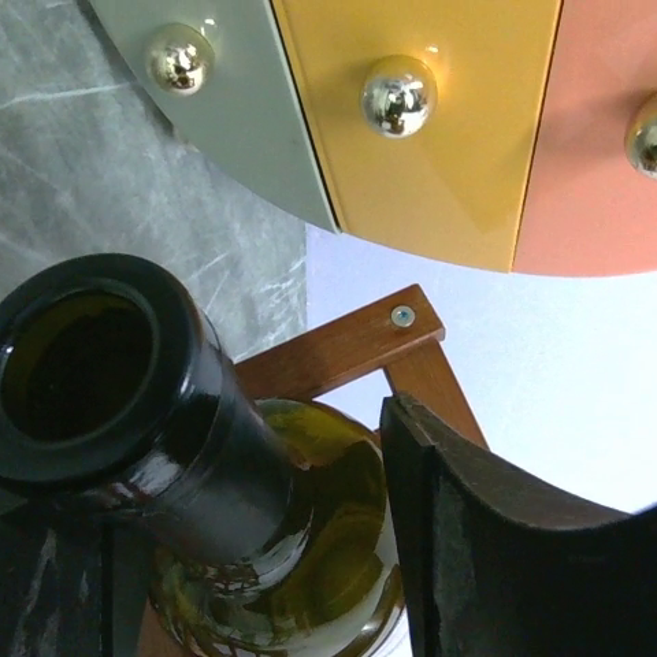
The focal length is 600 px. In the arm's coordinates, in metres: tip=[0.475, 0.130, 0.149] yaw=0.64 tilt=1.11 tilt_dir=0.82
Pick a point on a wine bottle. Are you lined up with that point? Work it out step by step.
Wine bottle: pixel (110, 363)
Spot straight below the gripper: (278, 400)
Error right in the image ~ -0.051 m
Error up in the image ~ 0.060 m
Image right, in the arm's axes = (cos(yaw), sin(yaw)) = (cos(0.64), sin(0.64)) = (0.802, 0.597)
Image up, in the arm's axes = (-sin(yaw), cos(yaw)) = (-0.597, 0.802)
Move = error right * image right + error up * image up = -0.051 * (0.802, 0.597) + 0.060 * (-0.597, 0.802) = (-0.077, 0.018) m
Target = tip + move = (0.475, 0.130) + (-0.077, 0.018) = (0.398, 0.148) m
Distance to move = sqrt((-0.077)**2 + 0.018**2) = 0.079 m
Lined up (within 0.02 m)? 0.079 >= 0.02, so no
